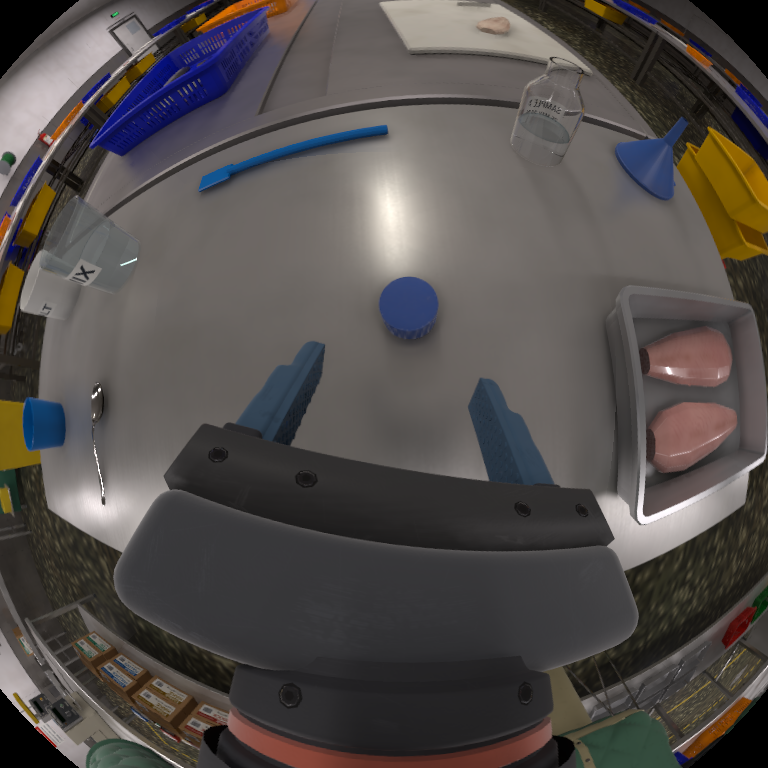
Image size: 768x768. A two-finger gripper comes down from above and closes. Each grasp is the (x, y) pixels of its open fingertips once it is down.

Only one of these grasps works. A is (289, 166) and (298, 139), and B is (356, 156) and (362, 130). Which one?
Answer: A

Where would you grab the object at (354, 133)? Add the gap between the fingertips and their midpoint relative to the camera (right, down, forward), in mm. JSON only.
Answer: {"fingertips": [[253, 177], [272, 148]], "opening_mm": 58, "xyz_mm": [-159, -292, 290]}

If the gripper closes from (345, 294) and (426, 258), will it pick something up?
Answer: No

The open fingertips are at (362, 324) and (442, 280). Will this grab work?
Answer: Yes

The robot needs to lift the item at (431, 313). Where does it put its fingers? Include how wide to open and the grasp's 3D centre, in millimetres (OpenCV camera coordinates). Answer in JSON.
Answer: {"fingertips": [[369, 315], [448, 309]], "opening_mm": 68, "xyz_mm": [21, -61, 245]}

